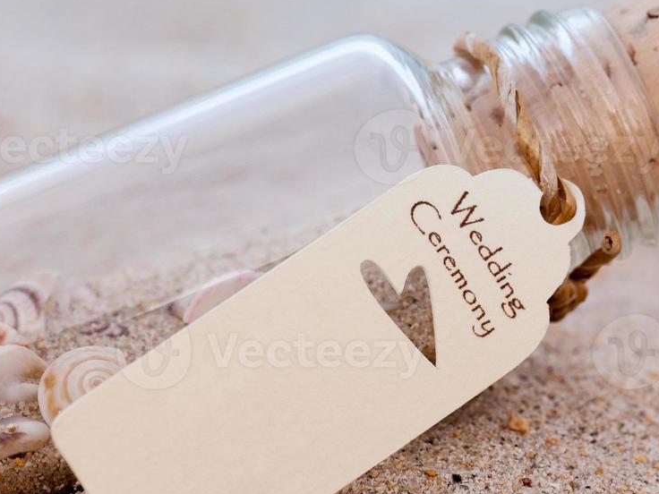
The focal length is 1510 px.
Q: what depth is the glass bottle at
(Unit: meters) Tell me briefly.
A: It's 0.186 m away.
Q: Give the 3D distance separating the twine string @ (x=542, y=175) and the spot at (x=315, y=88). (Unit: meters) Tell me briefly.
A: It comes to 0.034 m.
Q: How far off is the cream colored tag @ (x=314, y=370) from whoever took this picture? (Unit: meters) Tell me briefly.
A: Estimated at 0.161 m.
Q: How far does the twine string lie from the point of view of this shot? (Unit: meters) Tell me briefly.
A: Close to 0.167 m.
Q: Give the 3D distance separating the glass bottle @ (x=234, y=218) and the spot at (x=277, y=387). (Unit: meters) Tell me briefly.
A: About 0.031 m.
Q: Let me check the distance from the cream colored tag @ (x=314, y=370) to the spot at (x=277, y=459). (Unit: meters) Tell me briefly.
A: About 0.010 m, straight-line.
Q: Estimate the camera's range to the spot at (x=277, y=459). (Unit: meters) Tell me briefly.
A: The camera is 0.160 m from the spot at (x=277, y=459).
